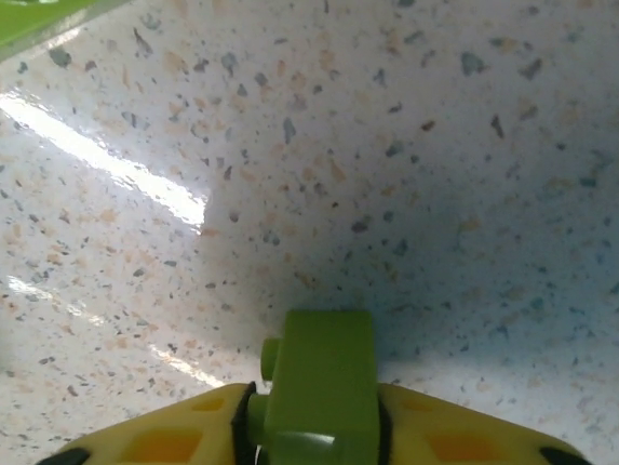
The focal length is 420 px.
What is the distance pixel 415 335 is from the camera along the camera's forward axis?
0.097 meters

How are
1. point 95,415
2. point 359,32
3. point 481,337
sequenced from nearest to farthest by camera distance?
point 359,32 < point 481,337 < point 95,415

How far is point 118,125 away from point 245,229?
3.1 centimetres

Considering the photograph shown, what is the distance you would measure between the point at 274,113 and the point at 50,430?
11.6 centimetres

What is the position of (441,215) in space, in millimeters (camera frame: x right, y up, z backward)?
(26, 3, -83)

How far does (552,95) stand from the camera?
7.2cm

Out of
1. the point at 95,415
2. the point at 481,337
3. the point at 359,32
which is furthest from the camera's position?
the point at 95,415

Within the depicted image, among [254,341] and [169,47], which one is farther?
[254,341]

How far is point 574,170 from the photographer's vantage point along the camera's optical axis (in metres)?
0.077

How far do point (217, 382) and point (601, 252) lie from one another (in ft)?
0.302

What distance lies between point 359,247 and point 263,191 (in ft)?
0.074

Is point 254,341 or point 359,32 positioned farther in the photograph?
point 254,341

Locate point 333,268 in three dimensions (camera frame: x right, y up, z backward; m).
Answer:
(0.005, -0.008, -0.090)

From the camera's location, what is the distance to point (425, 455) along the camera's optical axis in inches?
2.35

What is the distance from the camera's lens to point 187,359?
0.344ft

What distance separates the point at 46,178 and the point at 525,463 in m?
0.098

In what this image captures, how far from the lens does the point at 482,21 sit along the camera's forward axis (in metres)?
0.068

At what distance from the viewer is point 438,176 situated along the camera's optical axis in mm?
80

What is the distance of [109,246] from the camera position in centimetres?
9.1

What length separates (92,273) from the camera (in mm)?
95

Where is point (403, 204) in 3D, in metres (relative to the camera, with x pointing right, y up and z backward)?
(0.018, 0.005, -0.083)

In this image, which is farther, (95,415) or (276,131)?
(95,415)
